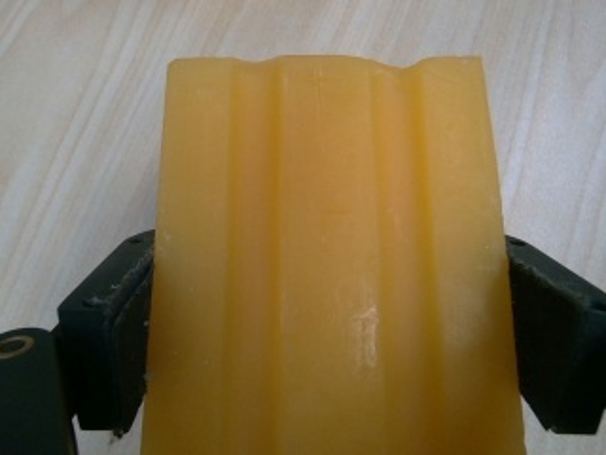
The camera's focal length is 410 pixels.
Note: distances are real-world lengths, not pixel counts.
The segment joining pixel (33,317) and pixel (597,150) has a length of 18.7 cm.
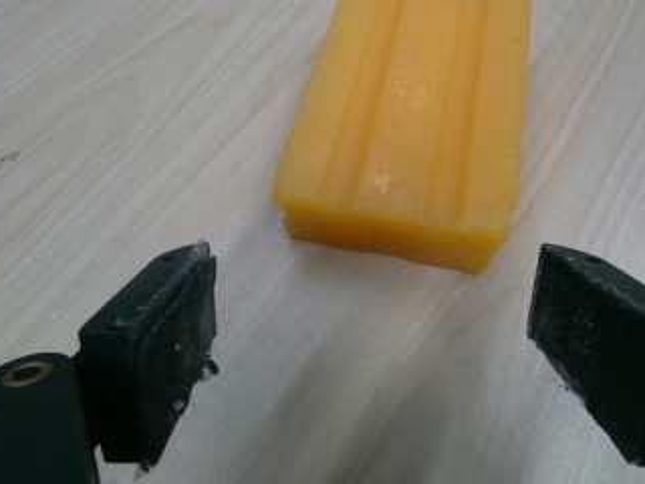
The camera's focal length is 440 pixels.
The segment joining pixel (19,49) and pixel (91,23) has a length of 3.6 cm.
